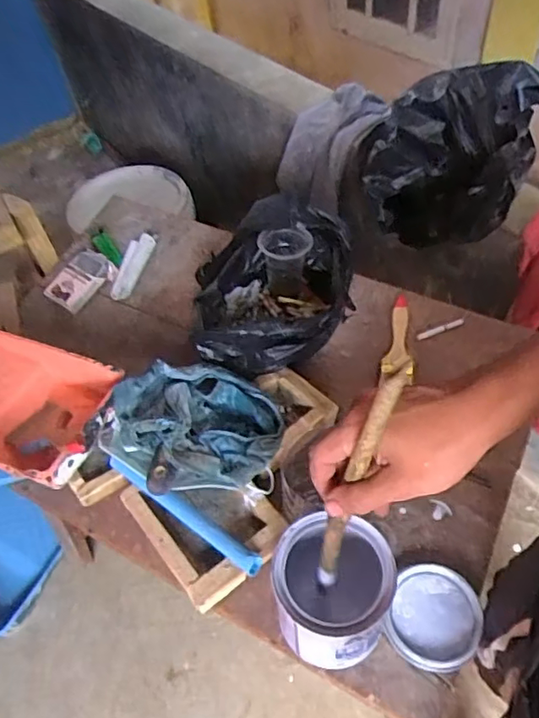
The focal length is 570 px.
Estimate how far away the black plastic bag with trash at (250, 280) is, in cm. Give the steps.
Opposite edges: (274, 194), (274, 371)
Physical span ≈ 23.1 cm
Apparent span = 371 − 194 = 177 px
Distance from the camera = focal length × physical span ÷ apparent span = 570 × 23.1 ÷ 177 = 74.4 cm
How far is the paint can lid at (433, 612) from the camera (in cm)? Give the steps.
Opposite edges: (433, 564), (433, 673)
Physical span ≈ 11.0 cm
Apparent span = 673 − 564 = 109 px
Distance from the camera = focal length × physical span ÷ apparent span = 570 × 11.0 ÷ 109 = 57.5 cm
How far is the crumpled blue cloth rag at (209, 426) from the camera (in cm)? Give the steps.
Opposite edges: (111, 426), (285, 427)
Physical span ≈ 19.8 cm
Apparent span = √((285 − 111)² + (427 − 426)²) = 174 px
Distance from the camera = focal length × physical span ÷ apparent span = 570 × 19.8 ÷ 174 = 64.9 cm
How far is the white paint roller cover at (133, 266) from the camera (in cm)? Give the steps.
Opposite edges: (149, 233), (114, 300)
Physical span ≈ 11.7 cm
Apparent span = √((149 − 114)² + (300 − 233)²) = 76 px
Distance from the camera = focal length × physical span ÷ apparent span = 570 × 11.7 ÷ 76 = 87.8 cm
